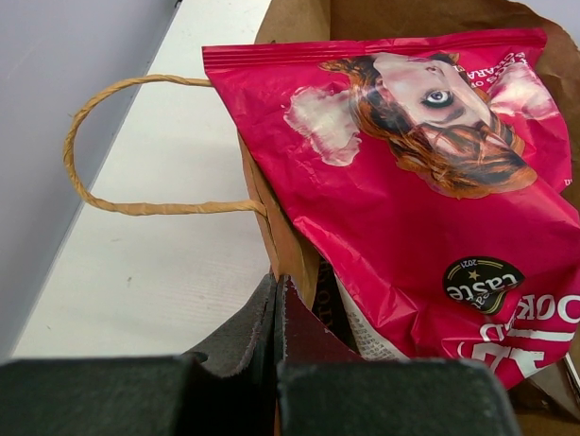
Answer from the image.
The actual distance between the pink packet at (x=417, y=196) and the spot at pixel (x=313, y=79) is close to 7.1 centimetres.
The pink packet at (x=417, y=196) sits 15.7 centimetres from the camera.
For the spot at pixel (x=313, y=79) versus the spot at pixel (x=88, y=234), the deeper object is the spot at pixel (x=88, y=234).
